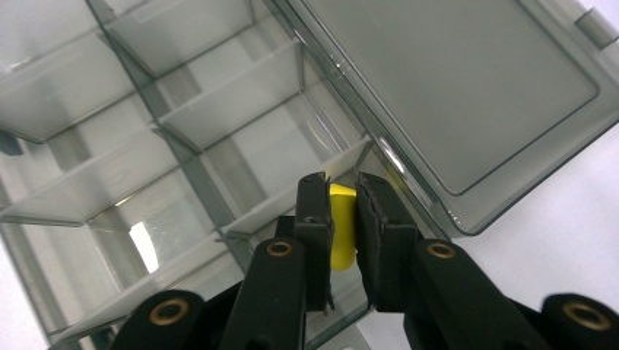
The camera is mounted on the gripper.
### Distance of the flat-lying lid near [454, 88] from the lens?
I'd estimate 16.1 cm.

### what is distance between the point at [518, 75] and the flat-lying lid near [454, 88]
3.5 cm or so.

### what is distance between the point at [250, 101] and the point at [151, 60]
Estimated: 5.6 cm.

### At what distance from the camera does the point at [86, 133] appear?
Somewhere near 16.0 cm.

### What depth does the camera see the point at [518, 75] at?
Around 16.2 cm.

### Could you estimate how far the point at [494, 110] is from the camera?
It's about 15.8 cm away.

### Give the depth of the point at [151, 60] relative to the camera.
Estimated at 15.2 cm.

